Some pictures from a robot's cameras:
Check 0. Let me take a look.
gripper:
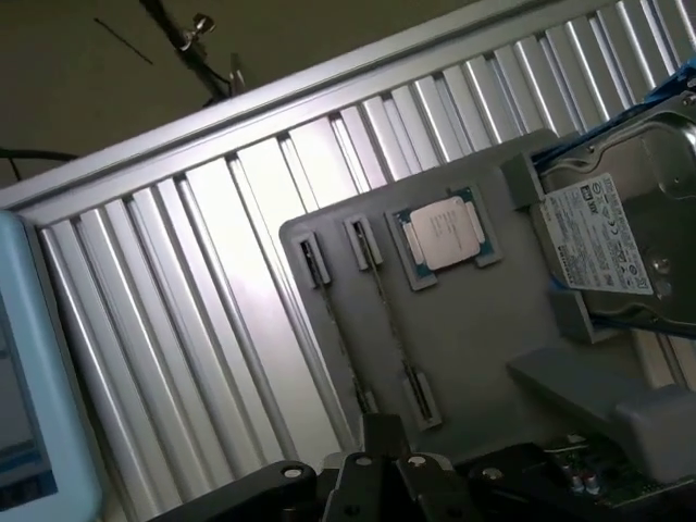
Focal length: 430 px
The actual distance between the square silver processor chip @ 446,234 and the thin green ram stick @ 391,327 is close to 7.3 centimeters.
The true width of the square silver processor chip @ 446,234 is 3.8 centimeters.
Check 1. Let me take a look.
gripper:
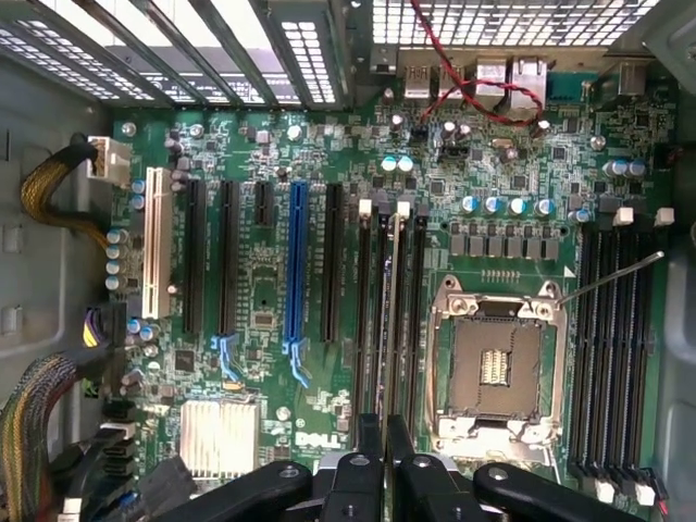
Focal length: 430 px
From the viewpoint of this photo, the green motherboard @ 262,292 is 25.4 centimeters away.
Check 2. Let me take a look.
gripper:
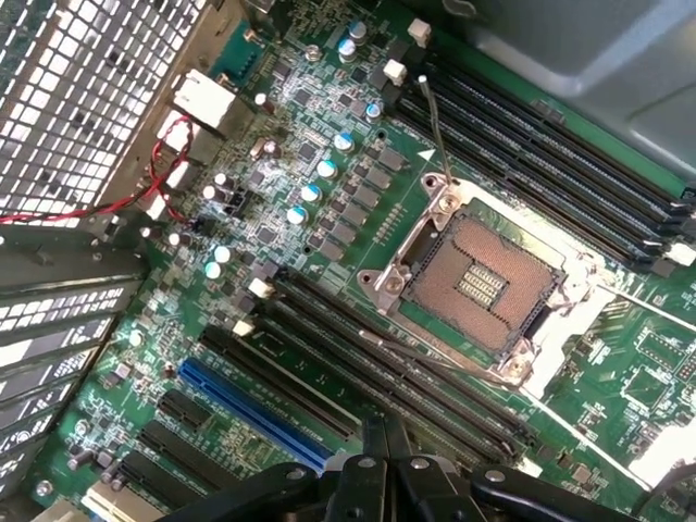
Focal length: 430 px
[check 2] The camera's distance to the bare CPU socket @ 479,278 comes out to 20.8 centimeters.
